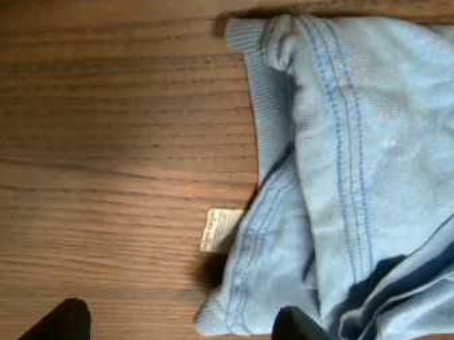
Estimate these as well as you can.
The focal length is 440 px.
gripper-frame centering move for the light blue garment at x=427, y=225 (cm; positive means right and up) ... 12.0, -4.8
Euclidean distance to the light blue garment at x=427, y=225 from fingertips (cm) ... 16.9
